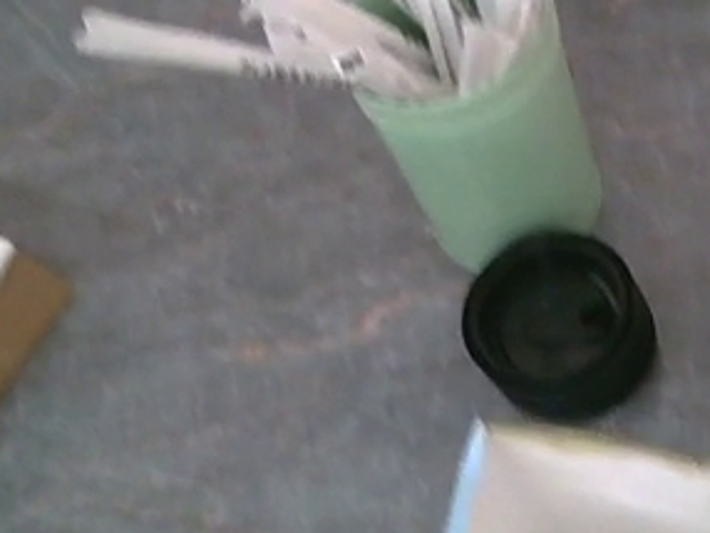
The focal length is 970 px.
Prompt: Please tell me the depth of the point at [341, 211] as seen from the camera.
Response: 629 mm

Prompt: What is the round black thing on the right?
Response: It looks like a black lid or a shallow round cap.

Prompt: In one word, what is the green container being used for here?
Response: Storage

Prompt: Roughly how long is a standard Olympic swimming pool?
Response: An Olympic swimming pool is 50 metres long.

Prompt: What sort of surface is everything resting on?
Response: A dark grey, stone-look surface

